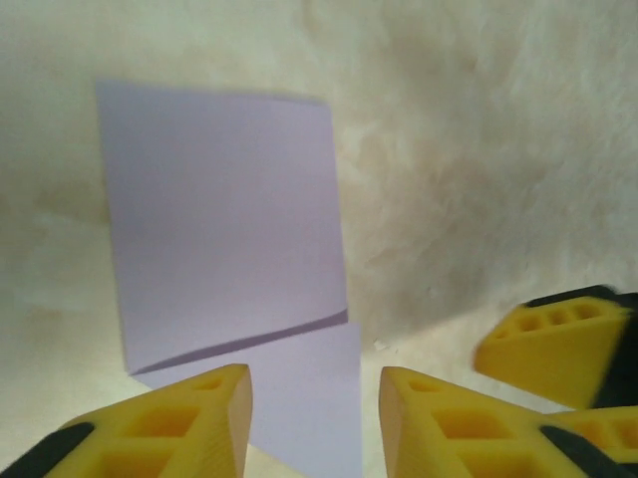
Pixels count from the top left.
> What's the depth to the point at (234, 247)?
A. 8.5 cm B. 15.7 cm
B
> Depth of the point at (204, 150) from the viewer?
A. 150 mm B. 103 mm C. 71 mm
A
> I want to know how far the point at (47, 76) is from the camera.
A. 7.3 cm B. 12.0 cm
B
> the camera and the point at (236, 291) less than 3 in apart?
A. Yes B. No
B
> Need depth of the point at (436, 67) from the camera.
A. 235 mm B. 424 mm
A
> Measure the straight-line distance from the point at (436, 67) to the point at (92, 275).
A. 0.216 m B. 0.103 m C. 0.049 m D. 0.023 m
A
